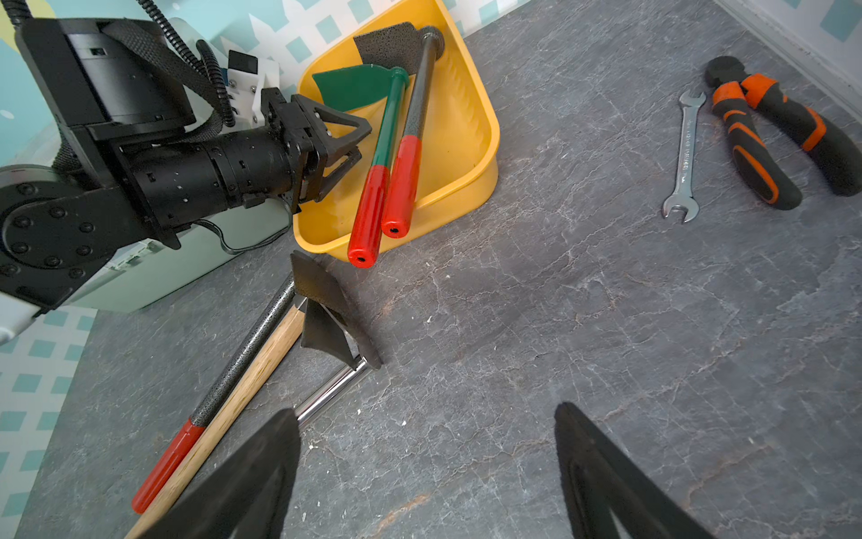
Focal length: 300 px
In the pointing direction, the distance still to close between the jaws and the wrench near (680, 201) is 19.6 cm.
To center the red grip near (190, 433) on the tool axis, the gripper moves 28.5 cm to the left and 24.9 cm down.
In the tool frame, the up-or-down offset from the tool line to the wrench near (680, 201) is 1.4 cm up.
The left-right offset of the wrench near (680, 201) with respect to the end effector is 22.2 cm to the right.
